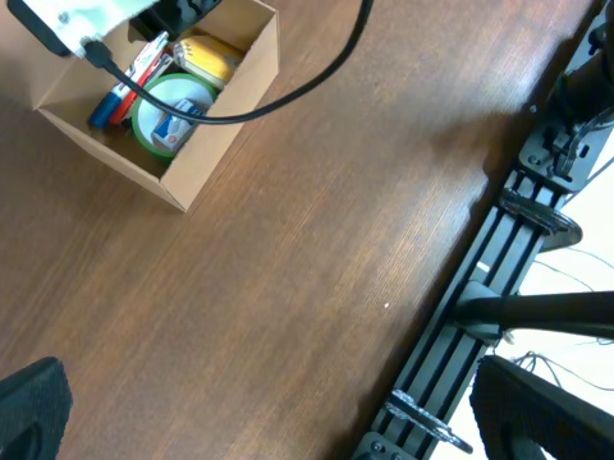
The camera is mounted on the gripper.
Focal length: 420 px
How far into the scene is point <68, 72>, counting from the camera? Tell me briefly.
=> Estimated at 0.354 m.
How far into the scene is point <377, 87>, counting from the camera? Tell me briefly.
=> Estimated at 0.473 m.
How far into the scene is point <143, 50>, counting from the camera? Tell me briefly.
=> Estimated at 0.428 m.
